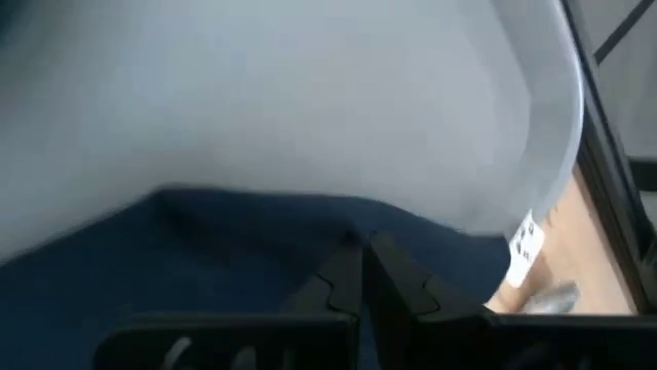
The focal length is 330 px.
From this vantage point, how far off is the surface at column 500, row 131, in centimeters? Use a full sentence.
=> Relative to the camera, the surface at column 500, row 131 sits at a depth of 19.6 centimeters.
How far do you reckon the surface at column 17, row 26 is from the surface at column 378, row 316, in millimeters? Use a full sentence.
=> The distance separating the surface at column 17, row 26 and the surface at column 378, row 316 is roughly 134 millimeters.
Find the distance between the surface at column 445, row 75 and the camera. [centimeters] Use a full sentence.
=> The distance from the camera to the surface at column 445, row 75 is 17.1 centimeters.
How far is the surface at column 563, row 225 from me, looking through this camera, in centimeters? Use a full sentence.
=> Seen from the camera, the surface at column 563, row 225 lies at a depth of 25.3 centimeters.
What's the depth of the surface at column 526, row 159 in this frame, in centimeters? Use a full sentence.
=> Looking through the camera, the surface at column 526, row 159 is about 21.0 centimeters away.
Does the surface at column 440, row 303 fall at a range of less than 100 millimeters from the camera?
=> yes
